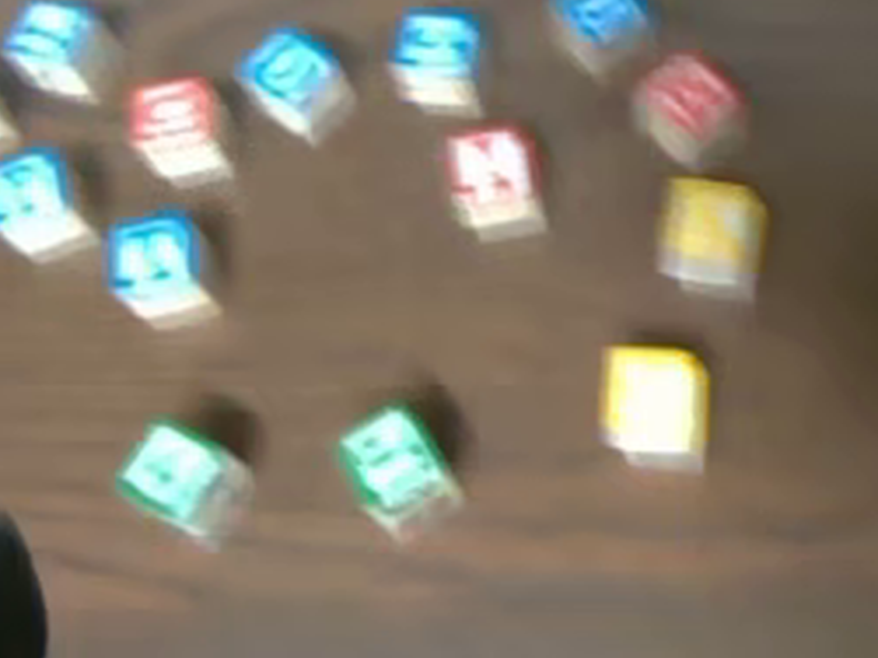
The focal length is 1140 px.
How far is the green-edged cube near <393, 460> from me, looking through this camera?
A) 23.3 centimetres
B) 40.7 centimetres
B) 40.7 centimetres

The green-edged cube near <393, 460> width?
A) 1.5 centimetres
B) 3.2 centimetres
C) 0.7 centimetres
B) 3.2 centimetres

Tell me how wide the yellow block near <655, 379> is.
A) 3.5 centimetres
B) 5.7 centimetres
A) 3.5 centimetres

